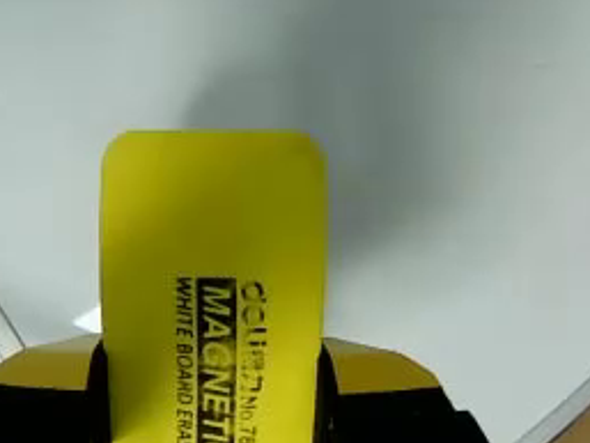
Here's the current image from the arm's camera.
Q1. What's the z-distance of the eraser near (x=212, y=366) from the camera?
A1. 94 millimetres.

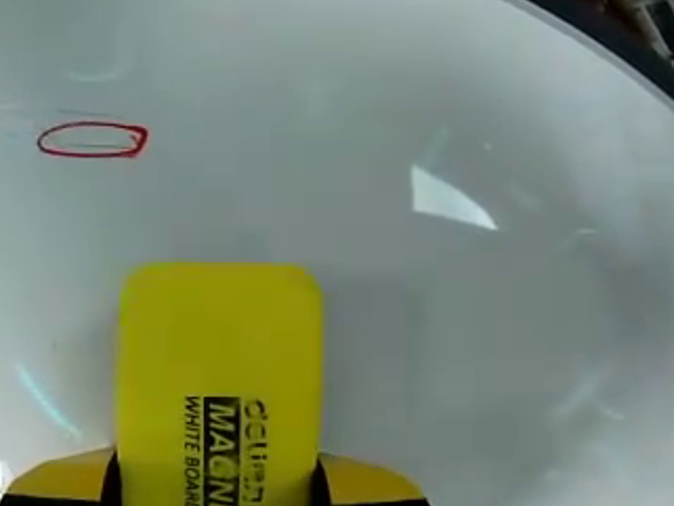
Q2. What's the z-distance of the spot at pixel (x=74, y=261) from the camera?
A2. 115 millimetres.

